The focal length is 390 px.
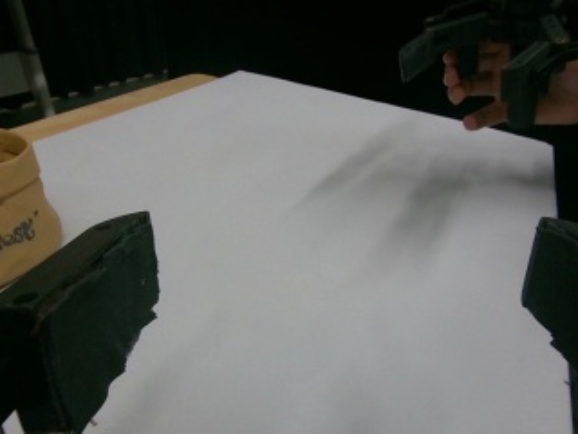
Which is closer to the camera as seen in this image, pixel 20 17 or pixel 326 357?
pixel 326 357

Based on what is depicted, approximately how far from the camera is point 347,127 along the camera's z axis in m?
0.51

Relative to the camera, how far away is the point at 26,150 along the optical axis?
24.0cm

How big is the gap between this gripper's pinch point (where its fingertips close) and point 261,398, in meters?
0.12

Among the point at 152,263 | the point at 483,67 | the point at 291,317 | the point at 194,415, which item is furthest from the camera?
the point at 483,67

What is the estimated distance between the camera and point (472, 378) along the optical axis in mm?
214

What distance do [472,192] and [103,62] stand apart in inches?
91.02

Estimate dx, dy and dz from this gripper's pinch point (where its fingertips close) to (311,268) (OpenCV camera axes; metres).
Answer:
(0.003, 0.029, 0.168)

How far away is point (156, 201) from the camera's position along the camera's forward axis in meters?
0.34

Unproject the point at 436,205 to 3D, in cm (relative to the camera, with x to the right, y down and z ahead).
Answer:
(13.9, -1.1, 36.4)

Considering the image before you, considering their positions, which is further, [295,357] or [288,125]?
[288,125]

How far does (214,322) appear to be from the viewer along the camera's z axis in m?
0.24

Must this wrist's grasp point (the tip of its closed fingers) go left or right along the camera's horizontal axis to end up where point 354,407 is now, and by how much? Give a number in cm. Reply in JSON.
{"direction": "right", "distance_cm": 2.0}

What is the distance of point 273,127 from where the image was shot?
493mm

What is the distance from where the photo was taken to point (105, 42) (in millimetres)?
2148

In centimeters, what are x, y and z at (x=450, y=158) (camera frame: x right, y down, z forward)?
(19.1, -6.9, 45.5)

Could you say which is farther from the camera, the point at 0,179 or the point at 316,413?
the point at 0,179

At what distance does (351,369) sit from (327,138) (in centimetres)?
31.7

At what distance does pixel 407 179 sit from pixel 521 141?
0.23m

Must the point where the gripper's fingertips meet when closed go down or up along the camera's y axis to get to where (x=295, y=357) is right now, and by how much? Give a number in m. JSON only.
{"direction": "down", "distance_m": 0.071}

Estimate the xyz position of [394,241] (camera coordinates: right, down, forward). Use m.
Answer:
(0.086, 0.020, 0.314)

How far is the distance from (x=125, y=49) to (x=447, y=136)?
7.349ft

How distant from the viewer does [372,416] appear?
0.19m

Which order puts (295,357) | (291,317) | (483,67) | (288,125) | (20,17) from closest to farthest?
(295,357)
(291,317)
(483,67)
(288,125)
(20,17)

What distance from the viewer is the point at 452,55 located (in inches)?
13.12

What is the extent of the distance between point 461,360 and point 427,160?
10.72 inches

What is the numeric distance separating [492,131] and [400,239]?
1.076ft
